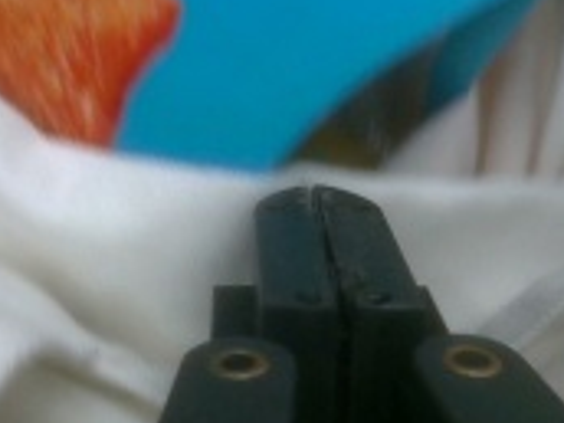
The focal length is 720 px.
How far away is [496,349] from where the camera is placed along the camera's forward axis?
0.240ft

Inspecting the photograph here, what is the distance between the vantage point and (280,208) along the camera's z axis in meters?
0.101

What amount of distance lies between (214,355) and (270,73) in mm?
57

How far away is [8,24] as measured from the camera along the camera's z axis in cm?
13.3

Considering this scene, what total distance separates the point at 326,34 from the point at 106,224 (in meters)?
0.050

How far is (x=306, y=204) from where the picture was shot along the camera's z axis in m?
0.103

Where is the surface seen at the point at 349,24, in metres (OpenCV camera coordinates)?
(0.011, -0.032, 0.121)

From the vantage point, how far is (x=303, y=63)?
0.116m

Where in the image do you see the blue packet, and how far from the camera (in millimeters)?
(290, 1), 126 millimeters

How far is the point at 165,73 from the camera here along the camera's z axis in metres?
0.120

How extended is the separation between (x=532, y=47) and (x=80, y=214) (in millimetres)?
106

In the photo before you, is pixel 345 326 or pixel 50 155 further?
pixel 50 155

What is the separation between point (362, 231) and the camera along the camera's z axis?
9.3 centimetres

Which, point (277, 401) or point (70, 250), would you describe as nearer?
point (277, 401)

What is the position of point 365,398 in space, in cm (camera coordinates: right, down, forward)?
(0.9, 2.0, 7.7)

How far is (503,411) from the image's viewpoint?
0.064m

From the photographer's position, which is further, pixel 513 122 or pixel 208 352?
pixel 513 122

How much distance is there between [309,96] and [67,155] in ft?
0.124
